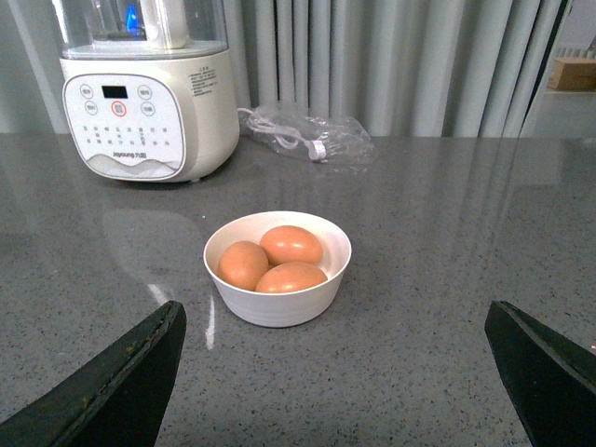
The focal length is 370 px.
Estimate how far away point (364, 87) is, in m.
0.698
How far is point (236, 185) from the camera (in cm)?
53.1
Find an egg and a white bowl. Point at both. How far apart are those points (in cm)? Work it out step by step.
Egg: pixel (243, 264), depth ~ 29.6 cm
White bowl: pixel (264, 309), depth ~ 27.1 cm
Offset across the image ~ 3.5 cm
Depth offset = 29.6 - 27.1 = 2.5 cm
Straight-line distance = sqrt(offset across the image**2 + depth offset**2) = sqrt(3.5**2 + 2.5**2) = 4.3 cm
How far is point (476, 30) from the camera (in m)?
0.633
